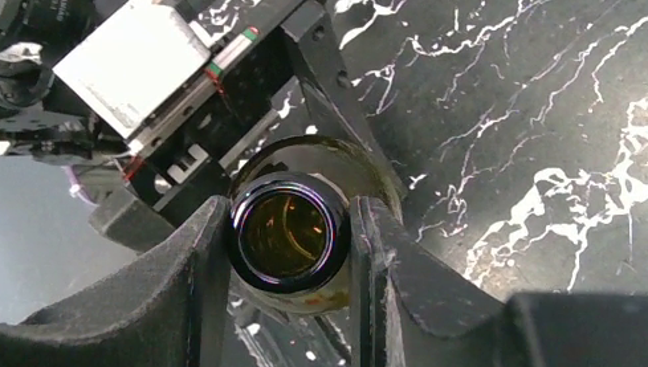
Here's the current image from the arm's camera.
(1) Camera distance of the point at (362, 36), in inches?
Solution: 18.4 inches
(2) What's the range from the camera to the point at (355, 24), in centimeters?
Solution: 47.1 centimeters
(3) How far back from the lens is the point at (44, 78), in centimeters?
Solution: 30.0 centimeters
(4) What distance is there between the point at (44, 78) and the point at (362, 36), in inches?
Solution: 10.0 inches
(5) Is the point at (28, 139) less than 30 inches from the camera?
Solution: yes
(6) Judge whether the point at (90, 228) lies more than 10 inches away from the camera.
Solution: yes
